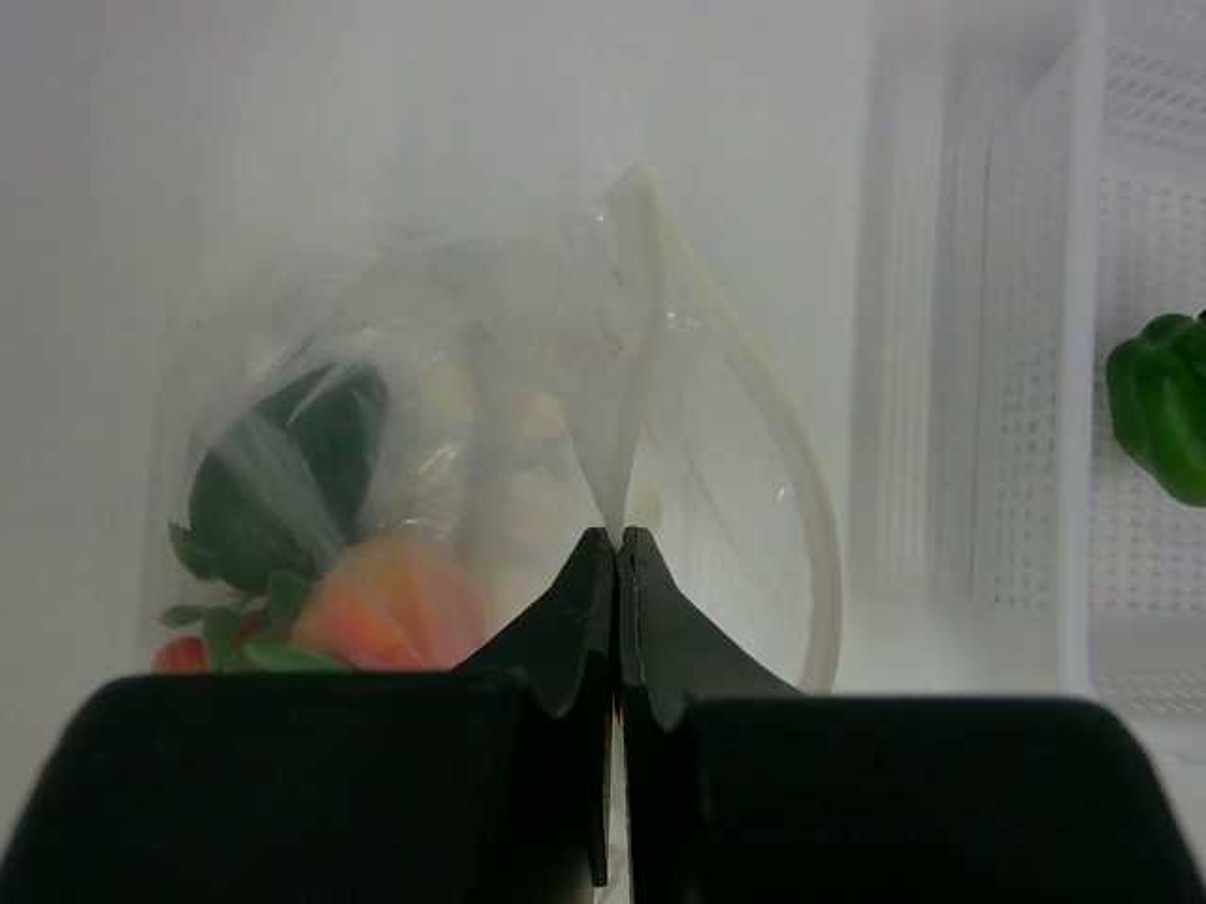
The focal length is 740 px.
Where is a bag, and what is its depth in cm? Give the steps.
Pixel: (396, 434)
Edges: (161, 414), (802, 432)
Size in the image = √((802 − 161)² + (432 − 414)²) = 641 px
Actual size ≈ 29.8 cm
Depth = focal length × actual size ÷ size in the image = 740 × 29.8 ÷ 641 = 34.4 cm
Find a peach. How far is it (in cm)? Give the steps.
Pixel: (396, 603)
Edges: (309, 603), (483, 603)
Size in the image = 483 − 309 = 174 px
Actual size ≈ 7.5 cm
Depth = focal length × actual size ÷ size in the image = 740 × 7.5 ÷ 174 = 31.9 cm
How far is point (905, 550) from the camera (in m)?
0.391
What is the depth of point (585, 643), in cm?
8.8
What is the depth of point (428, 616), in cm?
33.4
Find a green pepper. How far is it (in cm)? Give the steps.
Pixel: (1157, 368)
Edges: (1156, 319), (1156, 479)
Size in the image = 479 − 319 = 160 px
Actual size ≈ 8.2 cm
Depth = focal length × actual size ÷ size in the image = 740 × 8.2 ÷ 160 = 37.9 cm
